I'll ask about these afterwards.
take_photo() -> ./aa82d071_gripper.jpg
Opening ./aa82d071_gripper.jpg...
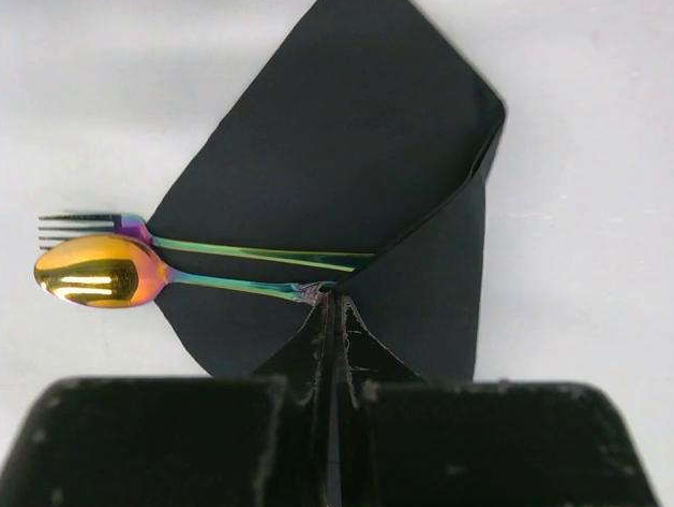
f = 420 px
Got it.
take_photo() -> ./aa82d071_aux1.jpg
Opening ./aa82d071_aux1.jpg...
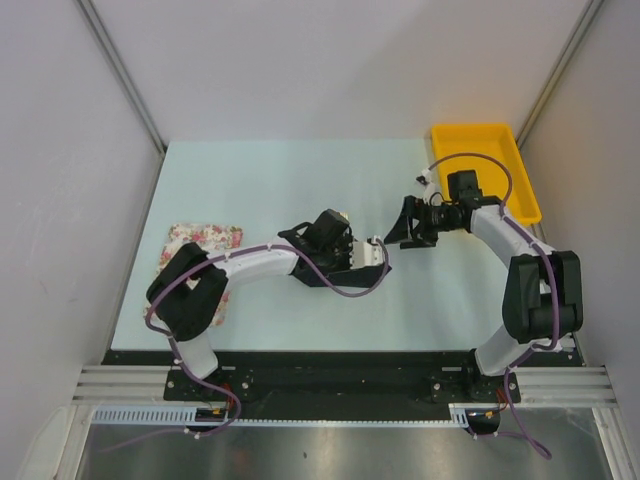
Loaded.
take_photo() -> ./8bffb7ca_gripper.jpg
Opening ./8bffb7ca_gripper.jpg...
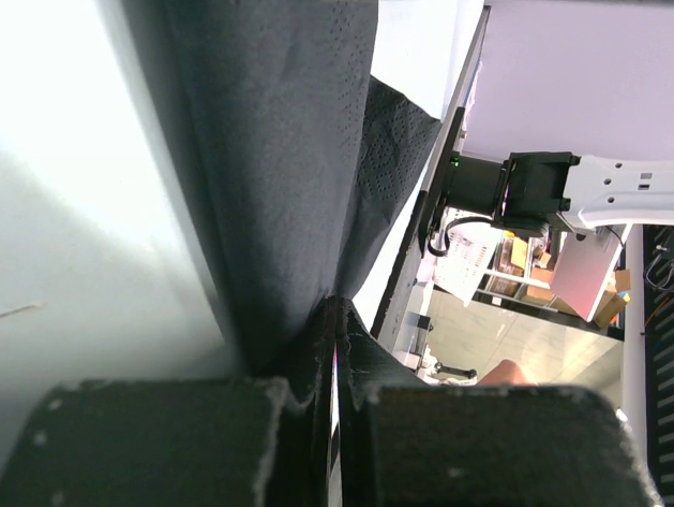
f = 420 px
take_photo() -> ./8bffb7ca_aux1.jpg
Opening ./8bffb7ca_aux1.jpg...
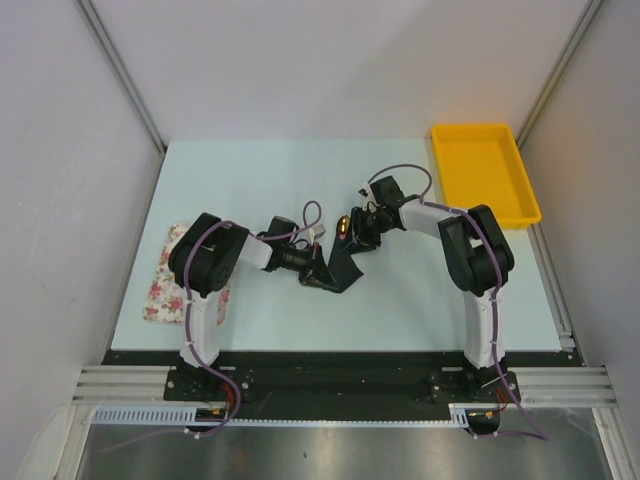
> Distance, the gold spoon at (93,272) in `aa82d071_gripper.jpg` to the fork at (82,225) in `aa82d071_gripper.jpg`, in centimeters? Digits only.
4.5
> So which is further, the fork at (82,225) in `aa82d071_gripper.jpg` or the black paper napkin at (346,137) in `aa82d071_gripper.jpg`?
fork
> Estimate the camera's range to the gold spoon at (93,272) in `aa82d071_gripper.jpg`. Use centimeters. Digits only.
20.9
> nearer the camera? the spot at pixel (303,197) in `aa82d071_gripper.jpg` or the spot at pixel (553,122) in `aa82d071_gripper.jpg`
spot at pixel (553,122) in `aa82d071_gripper.jpg`
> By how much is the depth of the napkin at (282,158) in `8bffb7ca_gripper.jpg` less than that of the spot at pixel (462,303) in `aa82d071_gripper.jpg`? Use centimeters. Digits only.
8.6
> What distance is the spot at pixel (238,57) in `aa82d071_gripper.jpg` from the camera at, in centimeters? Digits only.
18.9
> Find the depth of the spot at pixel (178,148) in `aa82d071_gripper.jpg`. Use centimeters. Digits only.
21.0
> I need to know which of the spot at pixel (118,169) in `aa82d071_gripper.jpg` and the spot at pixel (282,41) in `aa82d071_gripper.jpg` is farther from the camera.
spot at pixel (118,169) in `aa82d071_gripper.jpg`
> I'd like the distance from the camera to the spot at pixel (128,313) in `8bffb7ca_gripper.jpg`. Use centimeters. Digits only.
6.9
